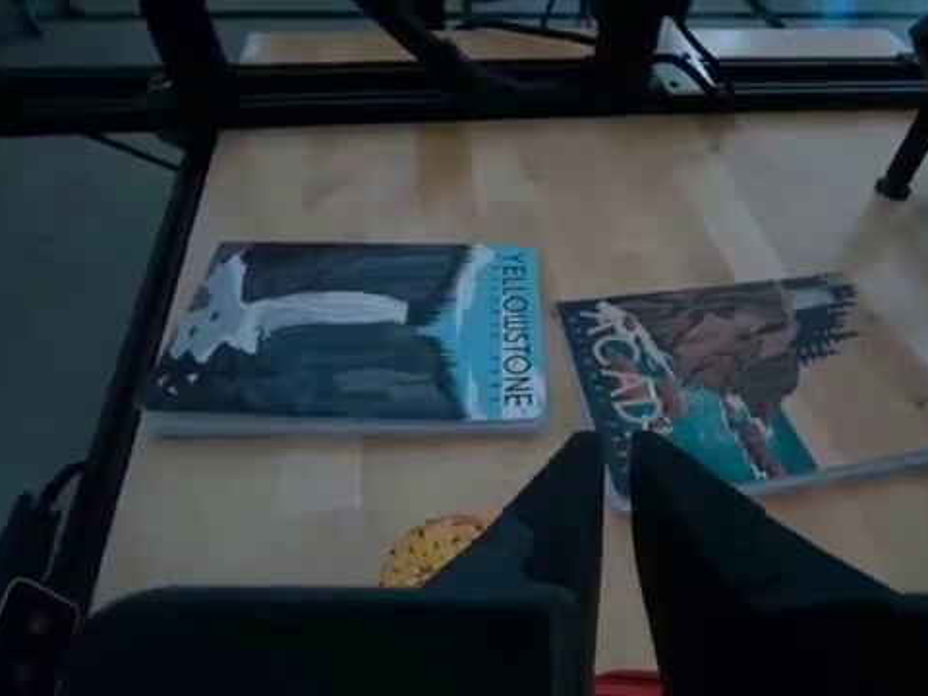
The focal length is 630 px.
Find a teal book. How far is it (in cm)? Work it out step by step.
Location: (352, 339)
Edge pixels: (171, 339), (542, 339)
Size in pixels = 542 - 171 = 371 px
Real size ≈ 21.9 cm
Distance = focal length × real size / size in pixels = 630 × 21.9 / 371 = 37.2 cm
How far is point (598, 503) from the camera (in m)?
0.076
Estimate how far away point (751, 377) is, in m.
0.392
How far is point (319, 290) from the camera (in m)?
0.402
